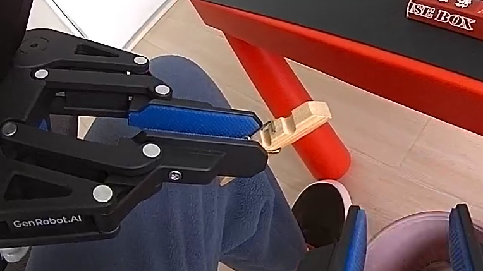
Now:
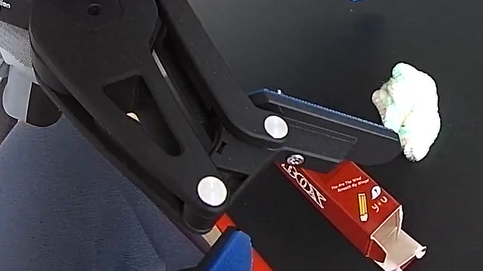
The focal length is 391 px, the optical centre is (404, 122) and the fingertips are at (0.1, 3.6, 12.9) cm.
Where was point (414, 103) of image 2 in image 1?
out of view
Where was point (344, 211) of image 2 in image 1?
out of view
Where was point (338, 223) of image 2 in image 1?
[482, 35]
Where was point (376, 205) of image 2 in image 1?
out of view
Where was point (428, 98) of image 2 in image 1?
out of view
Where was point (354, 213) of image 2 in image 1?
out of view
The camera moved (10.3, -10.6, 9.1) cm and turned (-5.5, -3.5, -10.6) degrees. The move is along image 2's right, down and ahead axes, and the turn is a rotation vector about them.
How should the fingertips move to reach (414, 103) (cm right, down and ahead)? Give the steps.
Same point in image 1: out of view, so can't triangulate
Estimated depth ≈ 15.4 cm
Right of the camera = (x − centre x) × depth ÷ focal length = (414 − 404) × 15.4 ÷ 391 = 0.4 cm
Down from the camera = (y − centre y) × depth ÷ focal length = (103 − 122) × 15.4 ÷ 391 = -0.7 cm
From the fingertips = (right, down, depth) − fingertips = (0.4, -0.7, 15.4) − (0.1, 3.6, 12.9) = (0.3, -4.3, 2.5) cm
Between the fingers? no
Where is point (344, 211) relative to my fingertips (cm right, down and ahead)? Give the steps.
Same point in image 1: out of view, so can't triangulate
Estimated depth ≈ 13.6 cm
Right of the camera = (x − centre x) × depth ÷ focal length = (344 − 404) × 13.6 ÷ 391 = -2.1 cm
Down from the camera = (y − centre y) × depth ÷ focal length = (211 − 122) × 13.6 ÷ 391 = 3.1 cm
From the fingertips = (right, down, depth) − fingertips = (-2.1, 3.1, 13.6) − (0.1, 3.6, 12.9) = (-2.2, -0.5, 0.7) cm
Between the fingers? maybe
